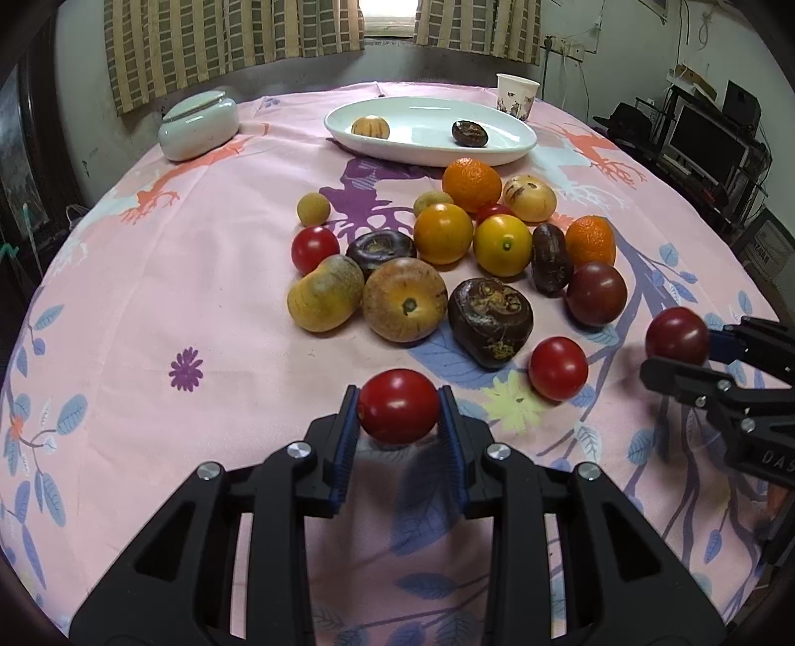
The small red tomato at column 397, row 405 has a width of 3 centimeters.
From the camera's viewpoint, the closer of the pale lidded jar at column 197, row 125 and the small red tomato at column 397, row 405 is the small red tomato.
